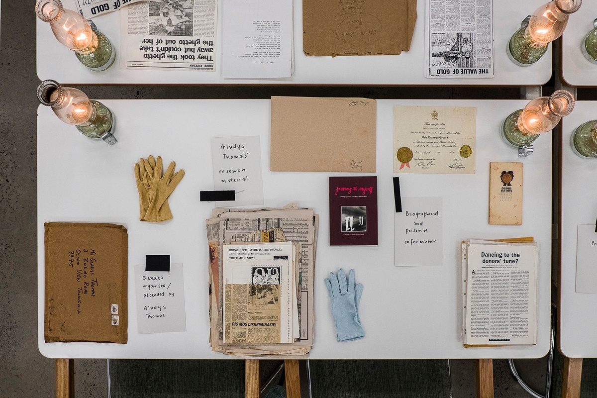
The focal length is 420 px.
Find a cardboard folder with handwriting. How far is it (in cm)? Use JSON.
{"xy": [85, 282], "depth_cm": 128.7}
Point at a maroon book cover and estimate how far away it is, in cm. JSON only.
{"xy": [352, 210], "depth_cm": 130.6}
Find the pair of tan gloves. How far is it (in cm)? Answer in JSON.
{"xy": [155, 188], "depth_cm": 130.3}
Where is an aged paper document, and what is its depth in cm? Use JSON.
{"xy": [435, 140], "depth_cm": 129.2}
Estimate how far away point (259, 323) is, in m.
1.288
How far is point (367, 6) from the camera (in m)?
1.292
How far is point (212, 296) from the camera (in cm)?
129.7
